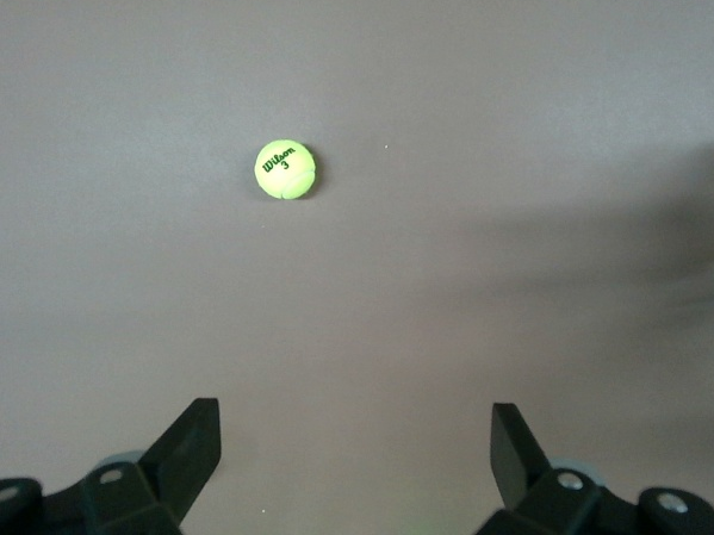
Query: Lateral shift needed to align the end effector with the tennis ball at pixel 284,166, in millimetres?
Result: left: 103
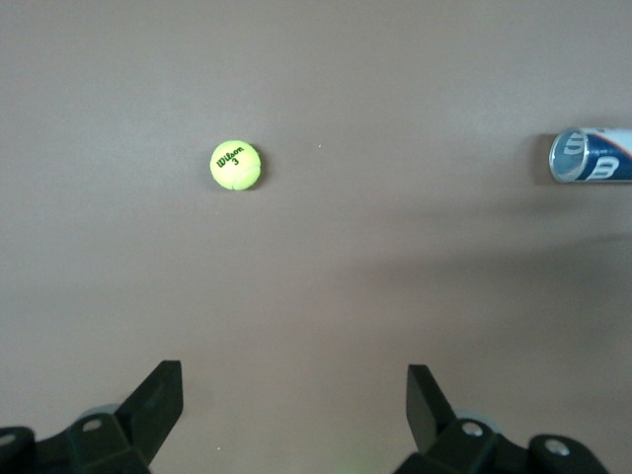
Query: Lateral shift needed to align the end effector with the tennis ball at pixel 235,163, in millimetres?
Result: left: 102
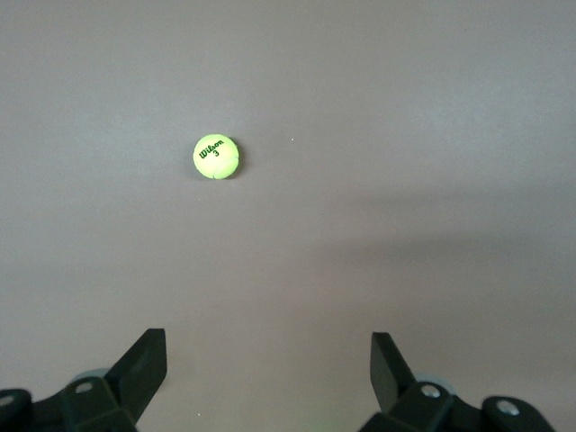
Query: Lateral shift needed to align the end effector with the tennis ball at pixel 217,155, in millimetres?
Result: left: 99
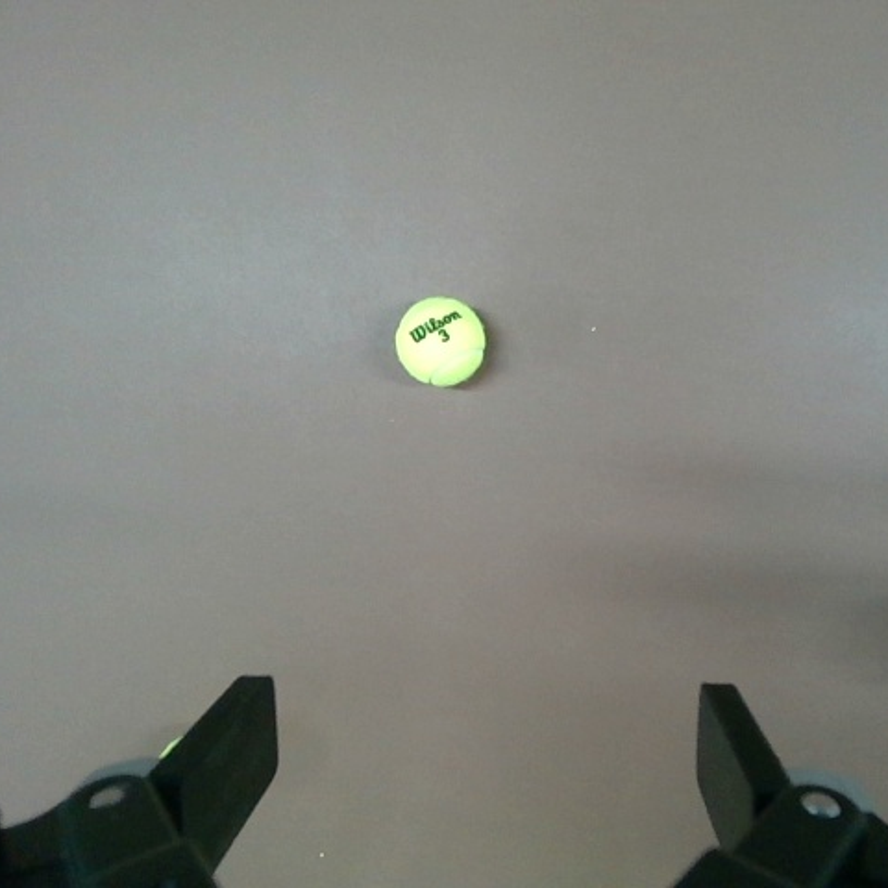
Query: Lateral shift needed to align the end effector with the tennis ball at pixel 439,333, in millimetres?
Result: left: 60
